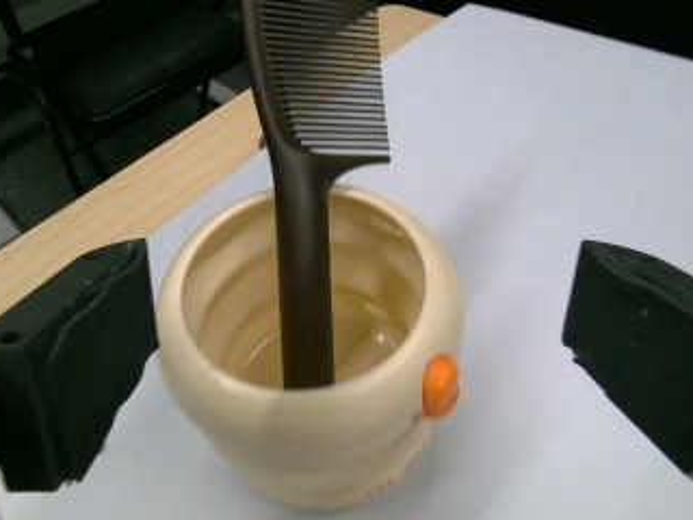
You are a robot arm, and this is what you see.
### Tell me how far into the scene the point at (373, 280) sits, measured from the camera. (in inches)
Somewhere near 8.1 inches.

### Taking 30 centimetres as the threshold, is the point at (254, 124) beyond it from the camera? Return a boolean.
True

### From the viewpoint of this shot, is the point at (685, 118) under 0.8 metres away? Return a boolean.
True

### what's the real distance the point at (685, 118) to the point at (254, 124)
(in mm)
Around 326 millimetres, point to point.

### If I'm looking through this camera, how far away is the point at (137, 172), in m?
Depth: 0.367 metres.

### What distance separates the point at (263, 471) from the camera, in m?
0.154 metres.

